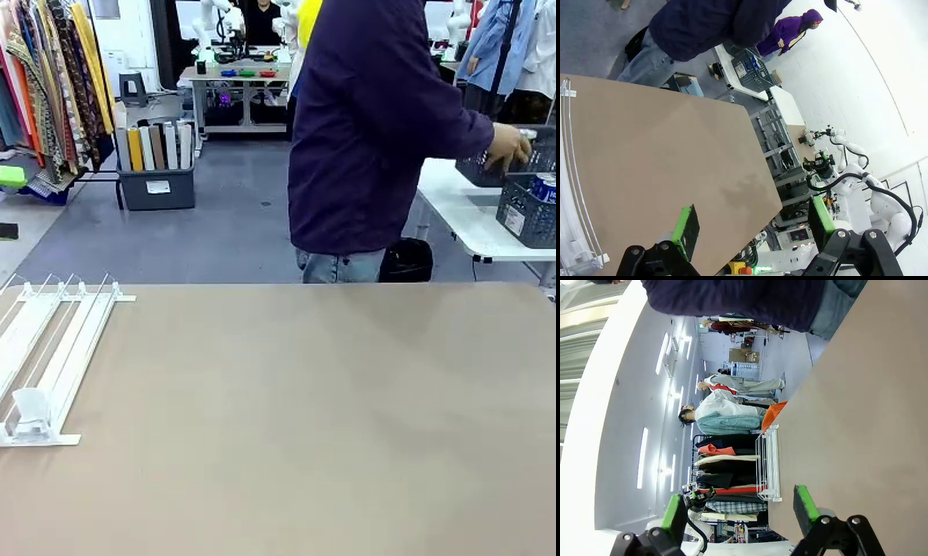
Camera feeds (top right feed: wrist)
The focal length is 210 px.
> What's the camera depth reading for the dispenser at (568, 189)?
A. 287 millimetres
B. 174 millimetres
A
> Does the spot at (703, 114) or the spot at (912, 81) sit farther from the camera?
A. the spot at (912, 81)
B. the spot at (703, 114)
A
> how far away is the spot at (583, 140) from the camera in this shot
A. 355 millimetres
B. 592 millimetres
A
